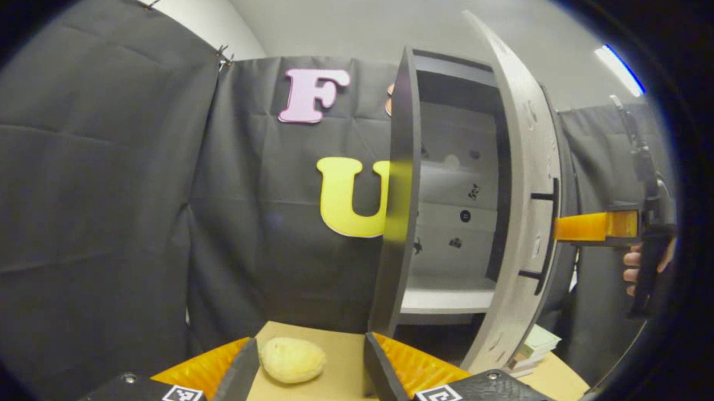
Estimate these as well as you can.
I want to know how far the spot at [303, 159] is from the camera. In mm, please.
909 mm from the camera.
Does the spot at [366, 65] fall at a range of less than 420 mm from the camera? Answer yes or no.
No
How much distance lies between the spot at [423, 195] and the spot at [164, 276], point to point? In mm, please.
Best guess: 964 mm.
At what distance from the camera does the spot at [462, 105] appear? In mm, please.
Maybe 711 mm.
Find the real distance, not the image one, between the spot at [462, 105] and the spot at [303, 159]. In mm, please.
Estimated: 629 mm.
Depth estimate for the spot at [164, 276], please. In mm, please.
It's about 640 mm away.
distance the spot at [134, 315] and the spot at [366, 65]
In mm, please.
Approximately 1504 mm.
What depth would a depth sensor at the camera report for the spot at [309, 85]? In mm, please.
The camera is 958 mm from the spot at [309, 85].
